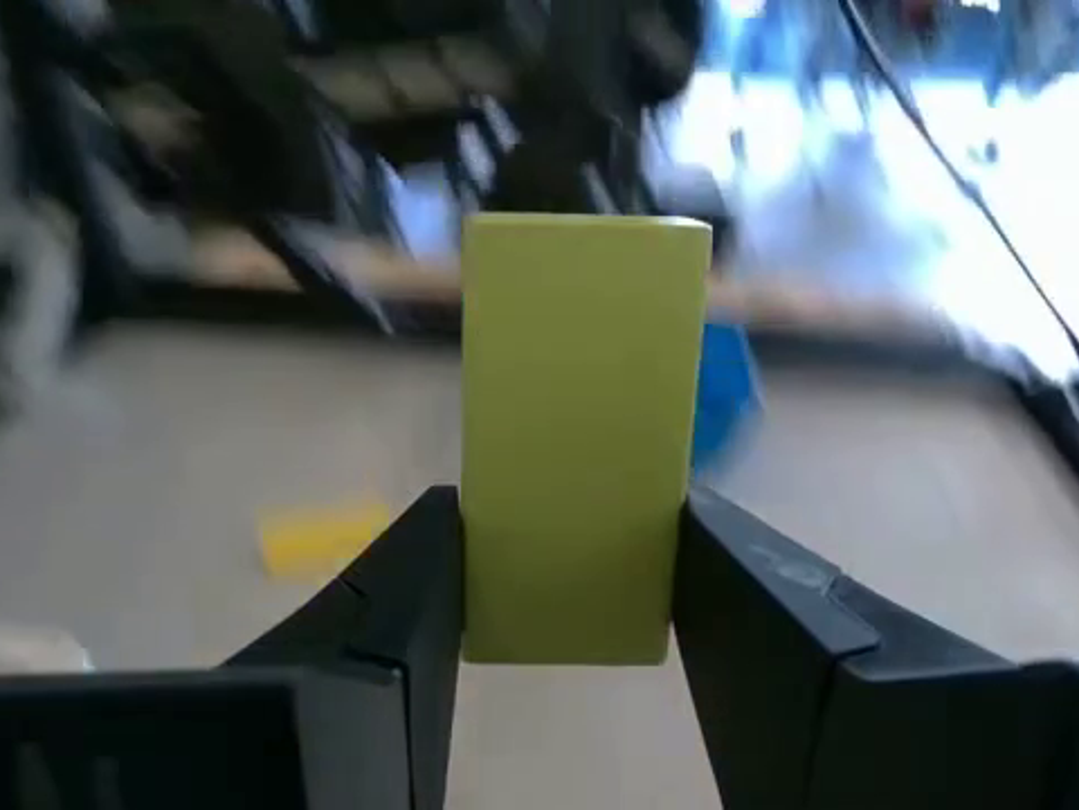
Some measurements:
Would you say the light green block is wider than 1.7 cm?
[A] Yes
[B] No
Answer: A
how big is the light green block lengthwise
[A] 18.2 cm
[B] 32.4 cm
[C] 10.2 cm
[D] 5.7 cm
Answer: D
Depth estimate for the light green block, please.
[A] 18.5 cm
[B] 8.8 cm
[C] 39.0 cm
Answer: B
